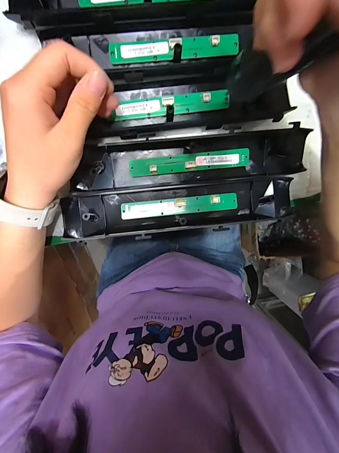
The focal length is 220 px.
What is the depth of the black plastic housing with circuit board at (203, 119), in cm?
23.7
